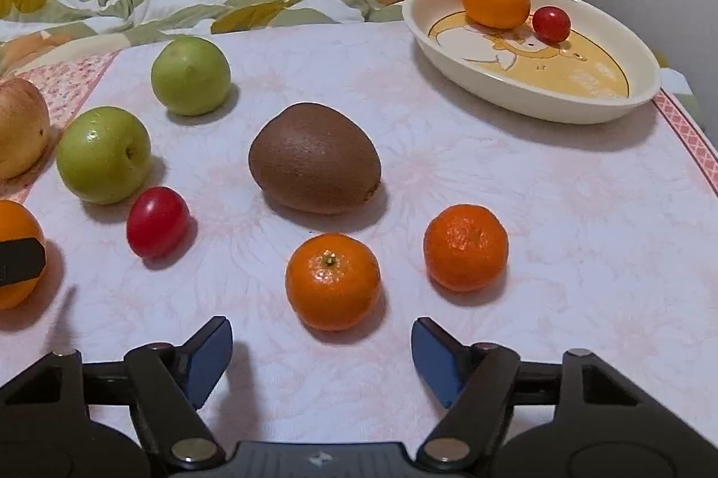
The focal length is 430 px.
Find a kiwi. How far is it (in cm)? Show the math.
Pixel: (314, 158)
Edge pixels: (268, 122), (361, 206)
Span in the image = √((361 − 268)² + (206 − 122)²) = 125 px
Actual span ≈ 5.8 cm
Depth = focal length × actual span ÷ span in the image = 430 × 5.8 ÷ 125 = 20.0 cm
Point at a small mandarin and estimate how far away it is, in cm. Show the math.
Pixel: (333, 281)
Edge pixels: (327, 233), (338, 331)
Span in the image = √((338 − 327)² + (331 − 233)²) = 99 px
Actual span ≈ 3.7 cm
Depth = focal length × actual span ÷ span in the image = 430 × 3.7 ÷ 99 = 16.1 cm
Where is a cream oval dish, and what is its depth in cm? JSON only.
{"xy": [544, 111], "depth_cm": 21.6}
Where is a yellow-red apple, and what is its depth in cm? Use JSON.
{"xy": [4, 128], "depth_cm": 21.8}
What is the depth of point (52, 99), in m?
0.315
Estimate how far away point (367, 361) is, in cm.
15.9
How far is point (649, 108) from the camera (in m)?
0.243
